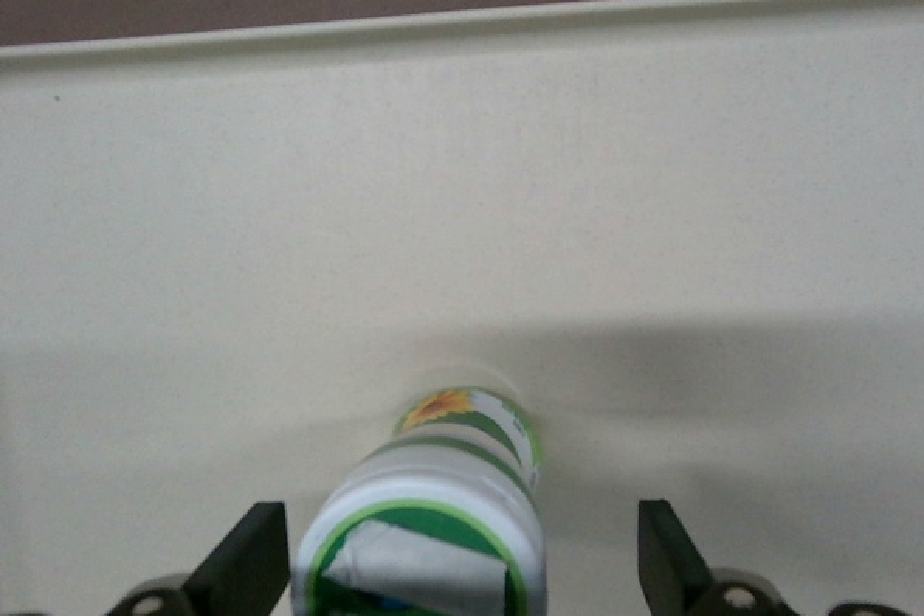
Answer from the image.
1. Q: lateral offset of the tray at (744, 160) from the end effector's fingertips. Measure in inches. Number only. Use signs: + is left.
-3.4
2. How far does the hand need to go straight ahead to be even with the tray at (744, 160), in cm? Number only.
5.0
